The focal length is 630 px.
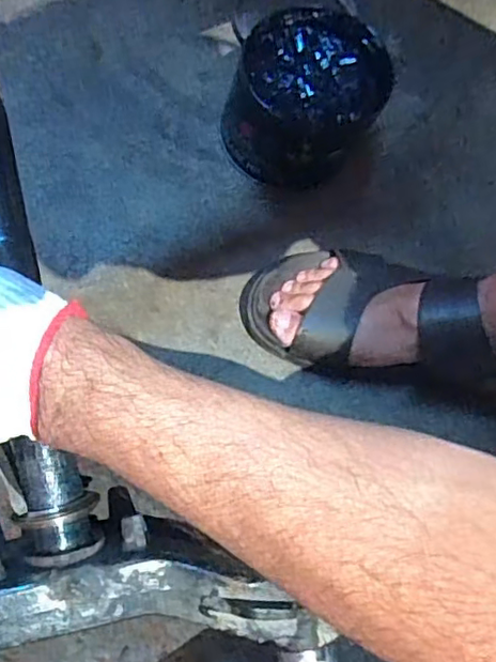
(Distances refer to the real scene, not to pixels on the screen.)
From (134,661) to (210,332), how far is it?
0.877ft

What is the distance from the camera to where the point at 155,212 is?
1.887 ft

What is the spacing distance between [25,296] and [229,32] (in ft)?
1.632

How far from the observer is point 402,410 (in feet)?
1.877

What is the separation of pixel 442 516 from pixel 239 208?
423 millimetres

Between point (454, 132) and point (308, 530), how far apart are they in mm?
557

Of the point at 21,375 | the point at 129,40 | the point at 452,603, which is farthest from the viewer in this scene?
the point at 129,40

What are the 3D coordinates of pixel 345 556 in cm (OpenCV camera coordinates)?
(2.9, 7.4, 21.3)

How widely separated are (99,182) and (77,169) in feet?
0.081

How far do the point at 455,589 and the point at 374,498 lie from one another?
3.5cm

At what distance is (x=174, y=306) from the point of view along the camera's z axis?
0.546 meters

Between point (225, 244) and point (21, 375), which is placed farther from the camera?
point (225, 244)

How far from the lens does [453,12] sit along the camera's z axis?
74.5 centimetres

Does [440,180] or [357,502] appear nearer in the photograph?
[357,502]

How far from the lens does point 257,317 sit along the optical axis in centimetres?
53.5

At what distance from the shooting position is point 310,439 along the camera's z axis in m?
0.239

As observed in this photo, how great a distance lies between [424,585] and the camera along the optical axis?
0.204 meters

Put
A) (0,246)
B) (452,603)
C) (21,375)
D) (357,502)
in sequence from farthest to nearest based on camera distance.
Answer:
(0,246)
(21,375)
(357,502)
(452,603)

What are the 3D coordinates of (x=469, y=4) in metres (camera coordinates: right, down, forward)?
(0.228, -0.351, 0.755)

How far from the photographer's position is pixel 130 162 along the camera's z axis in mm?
589

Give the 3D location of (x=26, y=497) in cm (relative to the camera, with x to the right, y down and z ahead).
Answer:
(-12.1, 9.1, 32.4)

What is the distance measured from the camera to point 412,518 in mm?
215

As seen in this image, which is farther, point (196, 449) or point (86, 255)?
point (86, 255)
